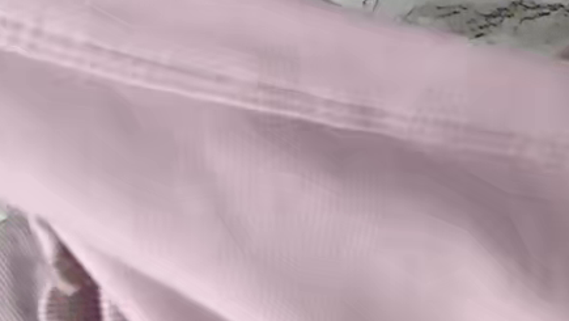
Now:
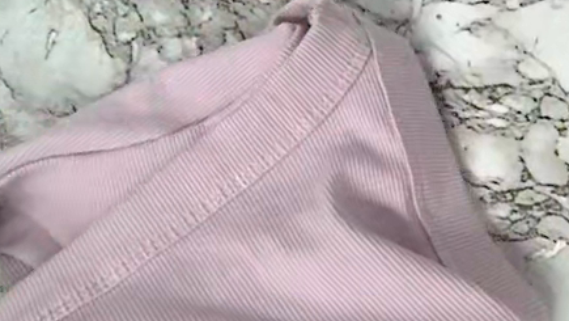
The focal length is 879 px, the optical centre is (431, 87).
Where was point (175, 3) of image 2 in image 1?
hidden
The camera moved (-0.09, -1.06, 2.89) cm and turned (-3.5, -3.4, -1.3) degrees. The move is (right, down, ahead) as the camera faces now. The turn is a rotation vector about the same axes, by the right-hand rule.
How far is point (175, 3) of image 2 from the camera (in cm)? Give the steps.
Same point in image 1: hidden, so can't triangulate
Depth ≈ 44.4 cm
